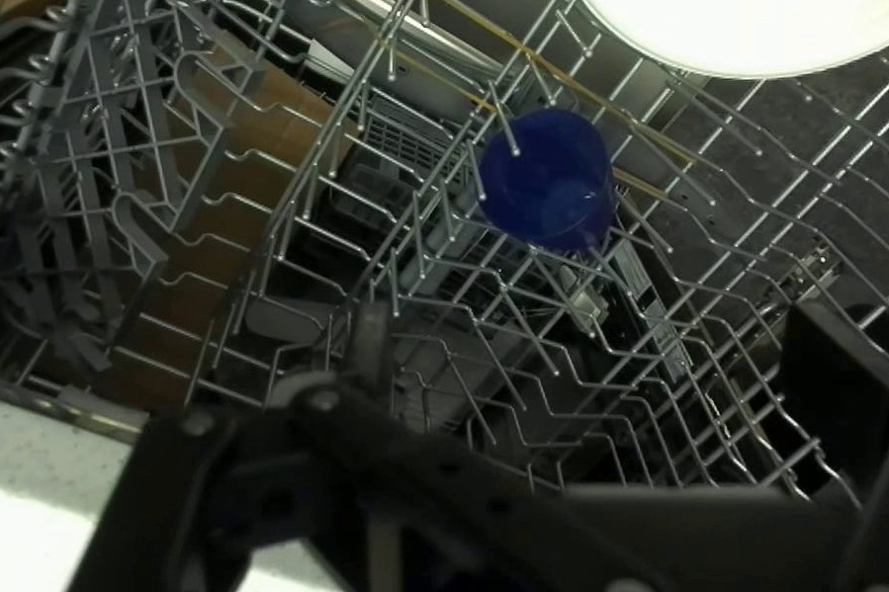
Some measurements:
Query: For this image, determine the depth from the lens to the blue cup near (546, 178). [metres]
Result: 0.411 metres
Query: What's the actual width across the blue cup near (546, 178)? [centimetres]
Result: 7.6 centimetres
